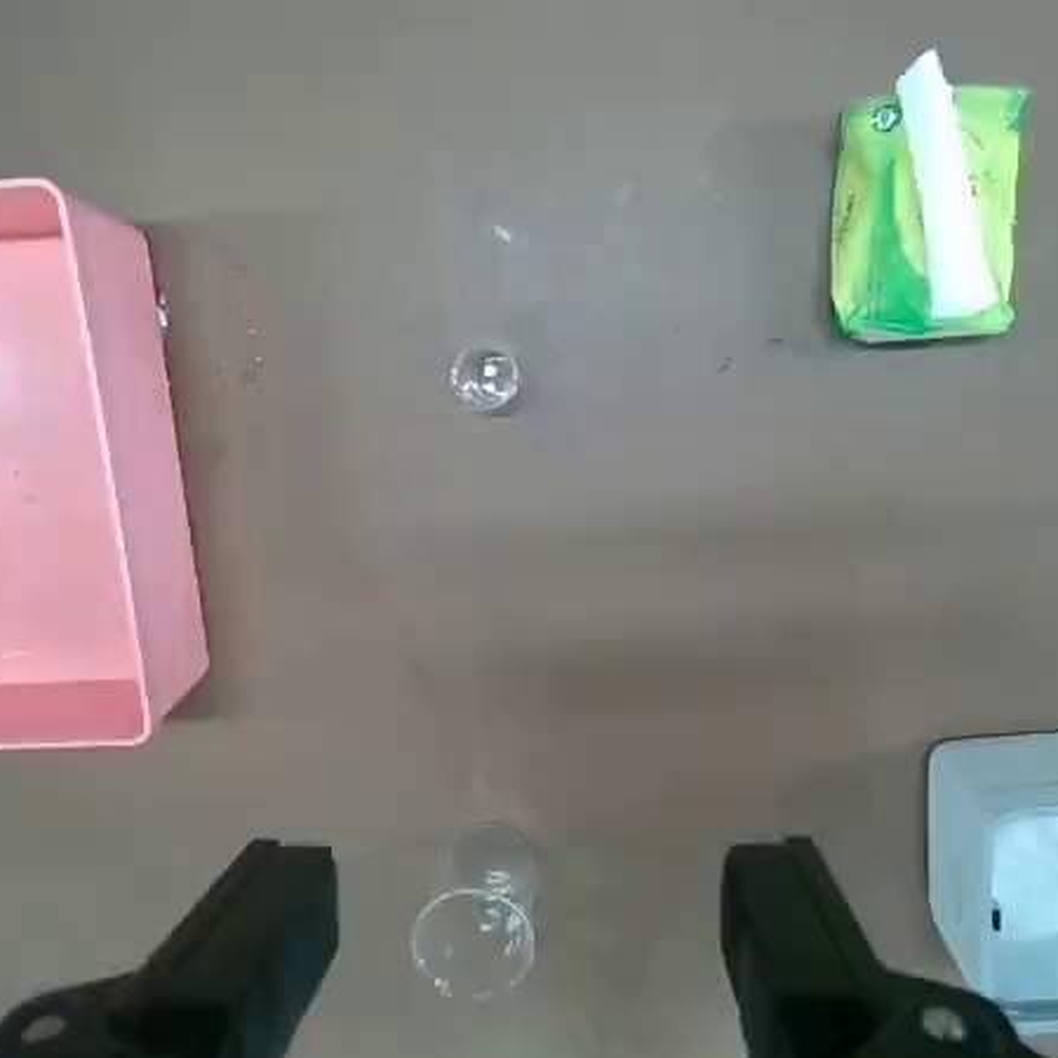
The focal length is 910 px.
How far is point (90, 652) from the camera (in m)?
0.636
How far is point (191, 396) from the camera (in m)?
0.599
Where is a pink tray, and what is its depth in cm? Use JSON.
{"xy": [17, 586], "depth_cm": 62.8}
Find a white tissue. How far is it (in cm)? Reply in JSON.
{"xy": [965, 288], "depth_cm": 49.9}
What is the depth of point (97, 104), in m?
0.563
